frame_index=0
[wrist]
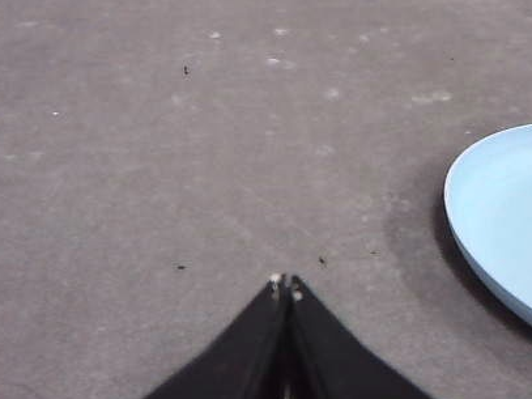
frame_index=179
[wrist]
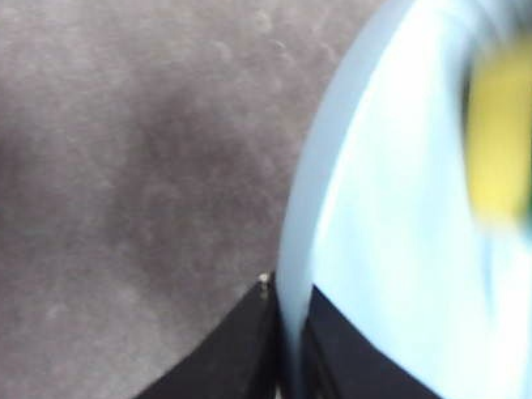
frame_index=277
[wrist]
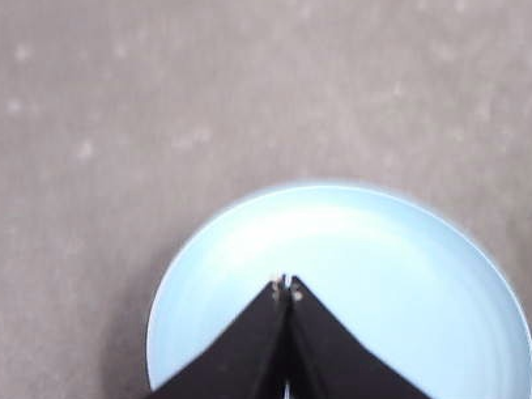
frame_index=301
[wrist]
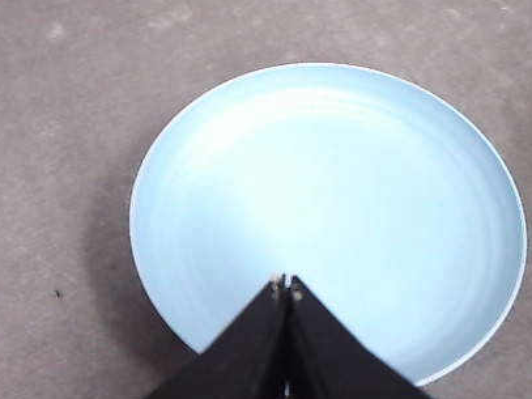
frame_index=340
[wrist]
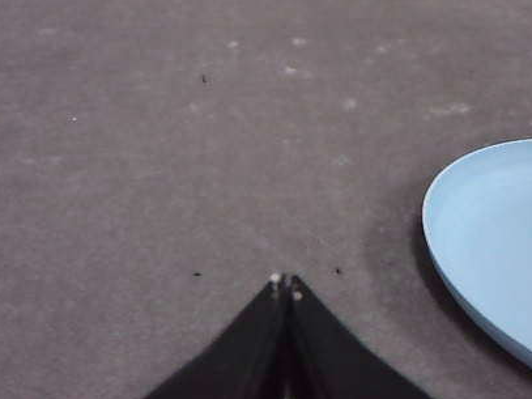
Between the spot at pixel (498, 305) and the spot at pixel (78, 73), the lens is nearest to the spot at pixel (498, 305).
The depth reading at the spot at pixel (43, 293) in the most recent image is 29.8 cm.
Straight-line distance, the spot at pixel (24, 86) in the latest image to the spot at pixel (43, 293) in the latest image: 25.4 cm.
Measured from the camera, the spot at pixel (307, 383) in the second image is 10.3 cm away.
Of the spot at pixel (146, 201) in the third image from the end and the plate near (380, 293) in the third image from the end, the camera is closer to the plate near (380, 293) in the third image from the end.
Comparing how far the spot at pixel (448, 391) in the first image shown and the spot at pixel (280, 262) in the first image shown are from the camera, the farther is the spot at pixel (280, 262) in the first image shown.
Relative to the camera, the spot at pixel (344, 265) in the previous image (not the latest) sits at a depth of 31.1 cm.
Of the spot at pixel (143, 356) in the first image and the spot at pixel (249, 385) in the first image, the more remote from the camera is the spot at pixel (143, 356) in the first image.
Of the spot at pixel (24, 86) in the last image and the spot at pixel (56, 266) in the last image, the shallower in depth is the spot at pixel (56, 266) in the last image.
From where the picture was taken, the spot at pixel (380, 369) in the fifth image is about 9.0 cm away.
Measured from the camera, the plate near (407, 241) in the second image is 17.0 cm away.
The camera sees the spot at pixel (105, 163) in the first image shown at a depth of 38.7 cm.
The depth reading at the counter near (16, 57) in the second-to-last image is 39.6 cm.
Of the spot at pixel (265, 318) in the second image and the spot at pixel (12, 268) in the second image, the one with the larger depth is the spot at pixel (12, 268) in the second image.
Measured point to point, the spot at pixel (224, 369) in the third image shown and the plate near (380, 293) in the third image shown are 27.7 cm apart.
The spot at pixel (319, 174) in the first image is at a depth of 37.6 cm.
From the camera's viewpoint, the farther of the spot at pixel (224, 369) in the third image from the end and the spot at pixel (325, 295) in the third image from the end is the spot at pixel (325, 295) in the third image from the end.
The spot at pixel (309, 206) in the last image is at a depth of 35.5 cm.
